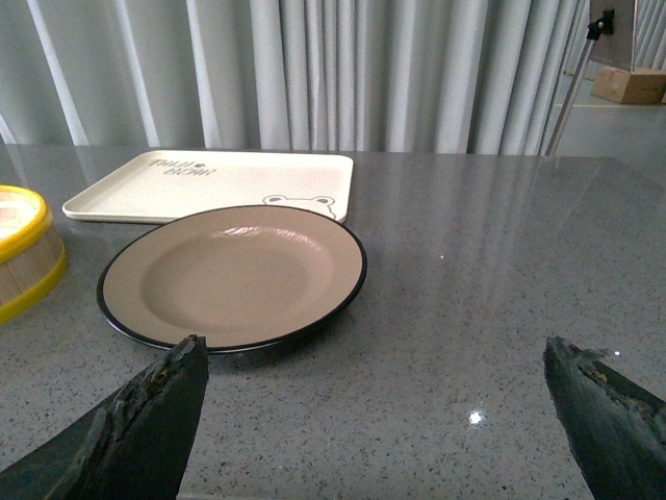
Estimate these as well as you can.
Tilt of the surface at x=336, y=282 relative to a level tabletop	28 deg
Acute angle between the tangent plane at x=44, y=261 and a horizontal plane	89 deg
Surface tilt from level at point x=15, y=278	86 deg
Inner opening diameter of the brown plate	0.20 m
